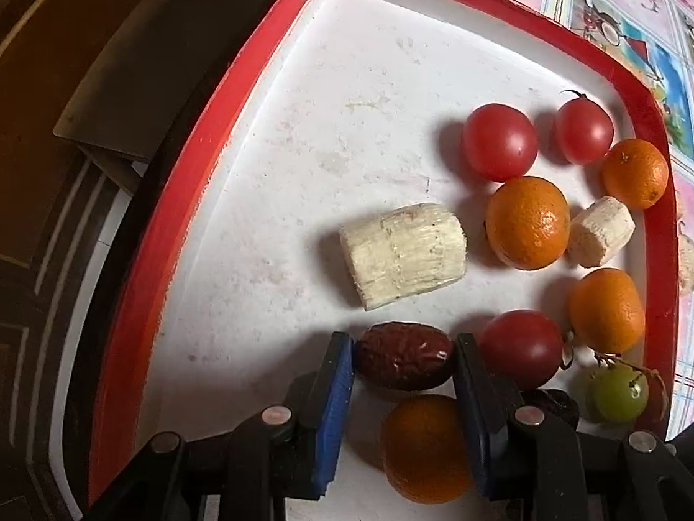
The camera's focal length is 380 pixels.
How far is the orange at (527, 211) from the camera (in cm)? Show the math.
True span ≈ 3.2 cm
Endpoints: (527, 176), (527, 269)
Apparent span = 269 - 176 = 93 px
Distance from the camera = focal length · true span / apparent span = 380 · 3.2 / 93 = 13.1 cm
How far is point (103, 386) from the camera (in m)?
0.08
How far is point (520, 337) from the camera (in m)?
0.12
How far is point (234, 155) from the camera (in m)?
0.13
